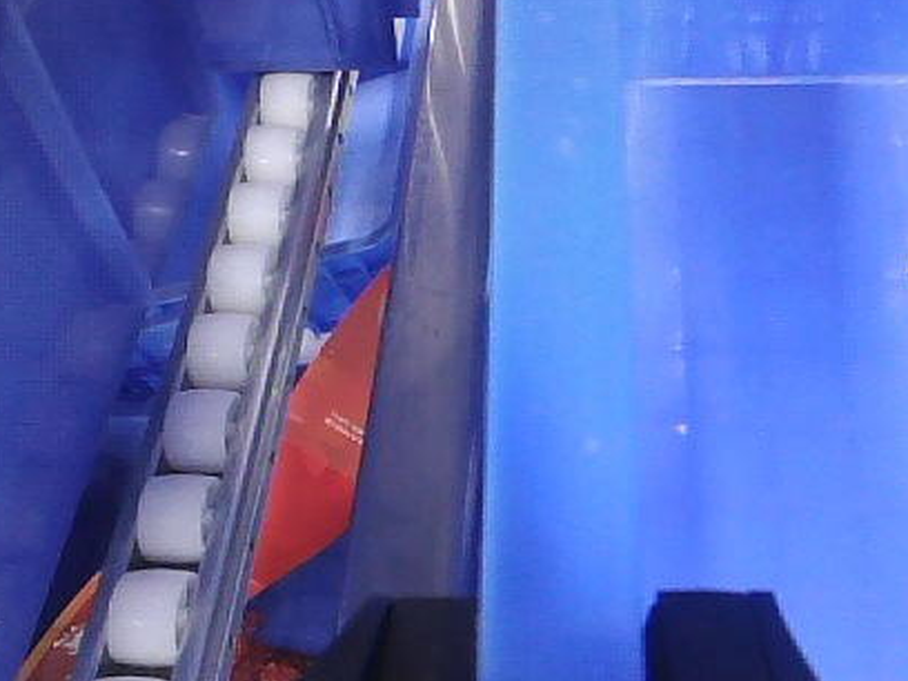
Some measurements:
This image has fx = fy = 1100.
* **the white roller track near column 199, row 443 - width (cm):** 2.4
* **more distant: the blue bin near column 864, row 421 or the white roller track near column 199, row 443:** white roller track
